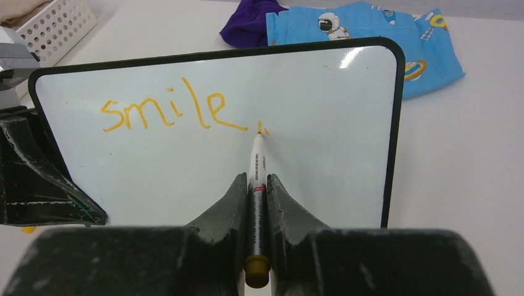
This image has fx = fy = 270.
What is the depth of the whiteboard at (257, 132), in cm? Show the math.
True size ≈ 29.4 cm
Endpoints: (50, 132), (396, 132)
Size in pixels = 396 − 50 = 346 px
Distance = focal length × true size ÷ size in pixels = 270 × 29.4 ÷ 346 = 22.9 cm
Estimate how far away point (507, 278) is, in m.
0.274
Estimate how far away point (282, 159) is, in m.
0.222
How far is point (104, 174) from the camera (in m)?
0.249
